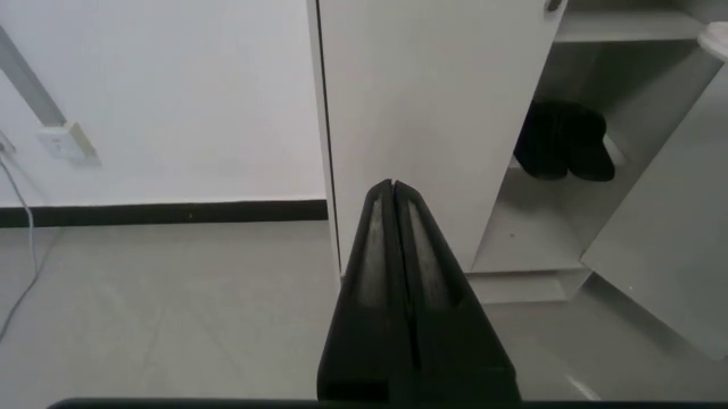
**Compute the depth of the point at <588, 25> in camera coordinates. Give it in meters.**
0.44 meters

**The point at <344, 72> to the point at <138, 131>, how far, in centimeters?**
54 centimeters

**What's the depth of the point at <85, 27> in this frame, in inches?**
23 inches

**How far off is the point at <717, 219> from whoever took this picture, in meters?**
0.47 meters

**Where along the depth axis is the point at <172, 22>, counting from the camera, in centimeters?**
59 centimeters

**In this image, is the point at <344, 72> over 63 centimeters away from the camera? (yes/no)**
no

